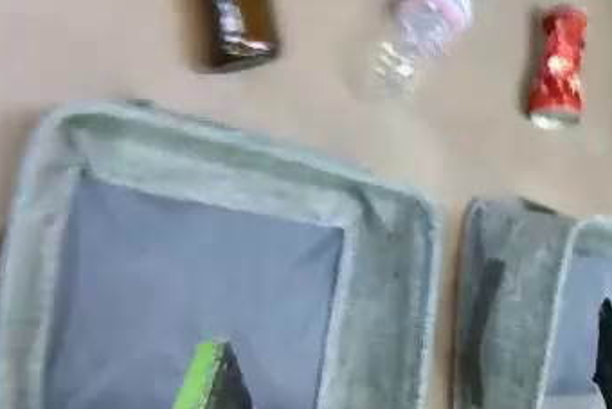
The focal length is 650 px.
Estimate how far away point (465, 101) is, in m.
0.596
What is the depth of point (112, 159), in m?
0.391
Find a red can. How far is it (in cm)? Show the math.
Position in the image: (557, 62)
Endpoints: (554, 129), (560, 8)
Apparent size = sqrt((560 - 554)^2 + (129 - 8)^2) = 121 px
Real size ≈ 12.4 cm
Distance = focal length * real size / apparent size = 650 * 12.4 / 121 = 66.6 cm
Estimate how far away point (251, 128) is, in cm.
46.7
